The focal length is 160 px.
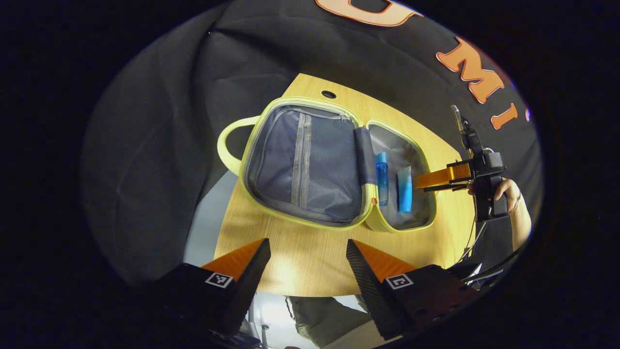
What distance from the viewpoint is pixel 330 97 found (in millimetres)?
485

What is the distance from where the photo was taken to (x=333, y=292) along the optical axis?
0.715ft

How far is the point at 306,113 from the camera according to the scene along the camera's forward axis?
0.34m

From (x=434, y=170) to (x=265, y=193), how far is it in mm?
624

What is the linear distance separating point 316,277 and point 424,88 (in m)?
0.74

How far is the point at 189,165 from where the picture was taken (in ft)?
1.94

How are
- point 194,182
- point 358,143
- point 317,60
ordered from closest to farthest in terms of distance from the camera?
1. point 358,143
2. point 317,60
3. point 194,182

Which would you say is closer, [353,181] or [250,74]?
[353,181]

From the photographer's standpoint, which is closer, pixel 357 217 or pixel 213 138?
pixel 357 217

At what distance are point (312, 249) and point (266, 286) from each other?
0.384ft

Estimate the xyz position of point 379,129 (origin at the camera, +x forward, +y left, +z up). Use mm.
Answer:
(385, -198, 155)

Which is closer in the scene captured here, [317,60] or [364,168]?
[364,168]

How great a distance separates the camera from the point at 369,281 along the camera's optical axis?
0.07 meters

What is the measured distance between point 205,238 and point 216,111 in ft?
2.82

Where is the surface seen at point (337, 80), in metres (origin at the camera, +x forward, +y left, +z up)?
(0.522, -0.121, 0.463)

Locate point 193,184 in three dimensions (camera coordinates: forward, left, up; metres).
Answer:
(0.679, 0.638, -0.043)

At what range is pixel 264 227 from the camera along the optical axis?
253mm

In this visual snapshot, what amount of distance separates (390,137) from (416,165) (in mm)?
123

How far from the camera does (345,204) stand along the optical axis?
0.875 feet

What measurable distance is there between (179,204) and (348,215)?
0.81 metres

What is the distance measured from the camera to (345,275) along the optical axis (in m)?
0.24

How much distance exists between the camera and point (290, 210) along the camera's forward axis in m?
0.24

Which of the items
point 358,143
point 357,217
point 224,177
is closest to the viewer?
point 357,217
